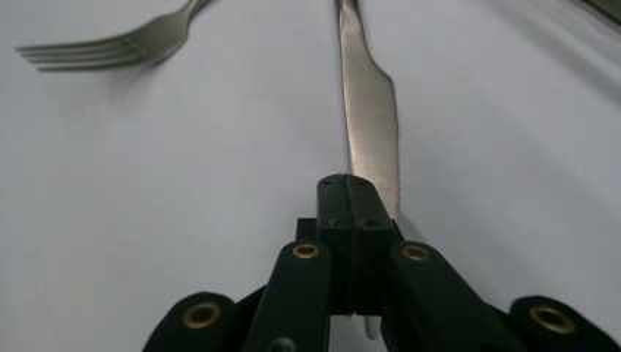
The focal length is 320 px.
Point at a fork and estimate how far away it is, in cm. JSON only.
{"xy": [142, 47], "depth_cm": 13.9}
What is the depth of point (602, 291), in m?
0.098
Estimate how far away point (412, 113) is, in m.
0.124
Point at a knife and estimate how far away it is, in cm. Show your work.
Location: (368, 84)
Endpoints: (344, 112), (394, 107)
Size in the image = √((394 − 344)² + (112 − 107)²) = 50 px
Physical size ≈ 2.0 cm
Depth = focal length × physical size / size in the image = 320 × 2.0 / 50 = 12.8 cm
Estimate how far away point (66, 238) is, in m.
0.115
